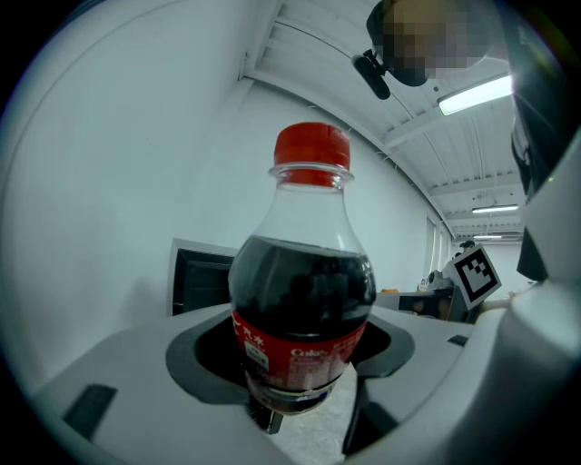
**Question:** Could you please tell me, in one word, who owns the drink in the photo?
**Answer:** Unknown

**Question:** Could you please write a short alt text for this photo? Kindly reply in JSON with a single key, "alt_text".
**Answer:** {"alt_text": "A wide-angle view of a partly filled bottle of dark soda with a red cap and red label, in front of a gripper in a white room."}

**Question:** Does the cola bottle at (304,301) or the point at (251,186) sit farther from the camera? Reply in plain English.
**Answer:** Comparing the point at (251,186) and the cola bottle at (304,301), the more distant object is the point at (251,186).

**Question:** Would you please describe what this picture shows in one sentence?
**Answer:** A clear plastic bottle of dark soda with a red cap and red label stands out in the middle of a fisheye view, with a gripper around it, white walls behind, and a person partly visible at the upper right.

